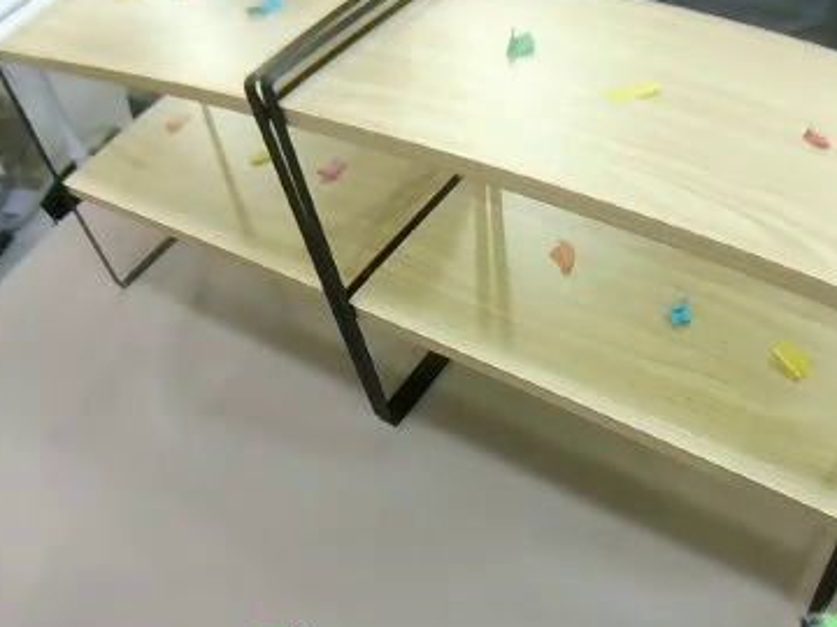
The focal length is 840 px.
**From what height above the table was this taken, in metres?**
0.608 meters.

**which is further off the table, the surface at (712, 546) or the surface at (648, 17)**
The surface at (648, 17).

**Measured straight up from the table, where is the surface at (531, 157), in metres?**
0.340 meters.

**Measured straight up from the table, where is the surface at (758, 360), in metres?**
0.158 meters.

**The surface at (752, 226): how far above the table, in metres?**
0.339 meters.

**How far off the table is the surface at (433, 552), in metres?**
0.000 meters.

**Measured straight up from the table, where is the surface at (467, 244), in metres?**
0.156 meters.

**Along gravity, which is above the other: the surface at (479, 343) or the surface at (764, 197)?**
The surface at (764, 197).

